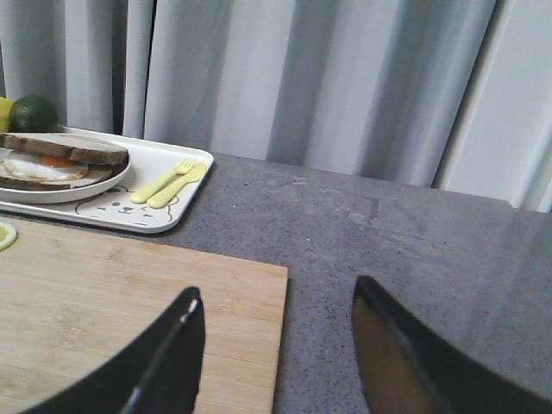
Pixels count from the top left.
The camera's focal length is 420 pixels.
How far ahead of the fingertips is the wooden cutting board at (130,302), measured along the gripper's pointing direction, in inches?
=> about 8.5 in
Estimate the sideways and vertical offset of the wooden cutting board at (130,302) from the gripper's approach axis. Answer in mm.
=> 128 mm to the left / 144 mm down
